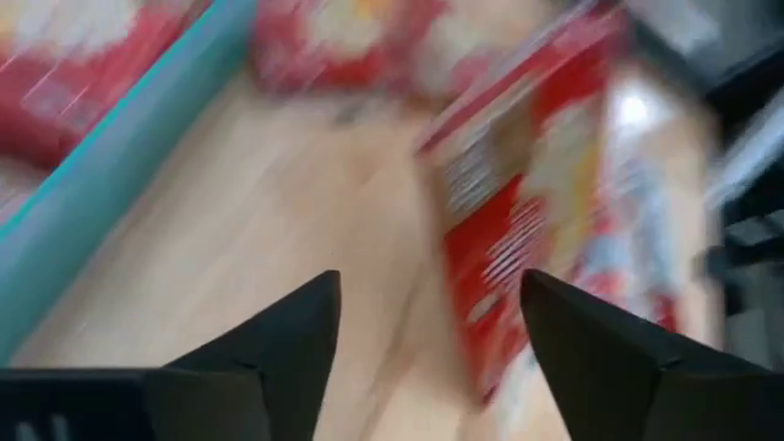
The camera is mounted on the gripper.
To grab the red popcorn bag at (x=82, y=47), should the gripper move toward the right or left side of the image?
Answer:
Left.
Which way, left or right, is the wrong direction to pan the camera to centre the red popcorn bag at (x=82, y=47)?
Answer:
Right.
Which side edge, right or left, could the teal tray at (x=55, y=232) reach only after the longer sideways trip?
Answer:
Right.
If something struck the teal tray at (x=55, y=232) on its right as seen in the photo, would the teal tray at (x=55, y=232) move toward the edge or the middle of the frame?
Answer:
The edge.
